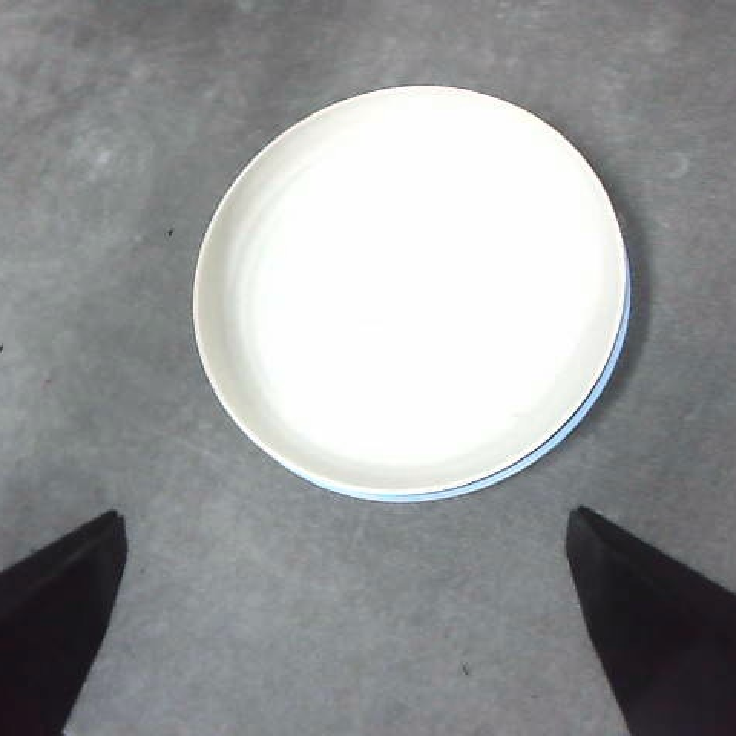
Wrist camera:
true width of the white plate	0.214 metres.
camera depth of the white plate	0.358 metres.
